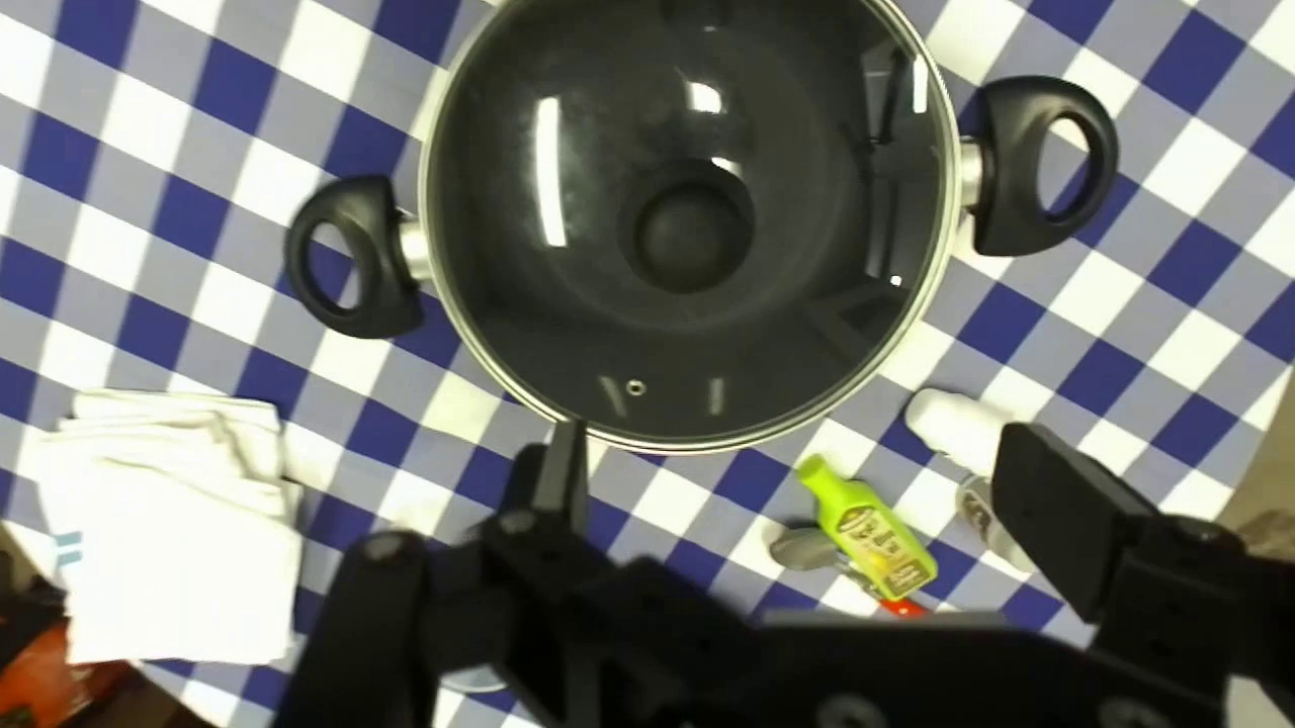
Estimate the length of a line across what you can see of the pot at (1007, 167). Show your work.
Real span: about 37.1 cm
Edges: (290, 226), (1080, 226)
Apparent span = 1080 - 290 = 790 px
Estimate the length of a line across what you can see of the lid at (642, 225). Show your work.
Real span: about 25.1 cm
Edges: (428, 225), (948, 225)
Apparent span = 948 - 428 = 520 px
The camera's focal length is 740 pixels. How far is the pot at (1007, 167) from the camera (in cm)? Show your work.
Depth = focal length * real span / apparent span = 740 * 37.1 / 790 = 34.8 cm
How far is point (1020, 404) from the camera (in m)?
0.50
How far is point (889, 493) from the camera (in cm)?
53.2
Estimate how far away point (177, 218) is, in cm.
47.1
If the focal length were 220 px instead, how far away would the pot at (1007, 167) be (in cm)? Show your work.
Depth = focal length * real span / apparent span = 220 * 37.1 / 790 = 10.3 cm
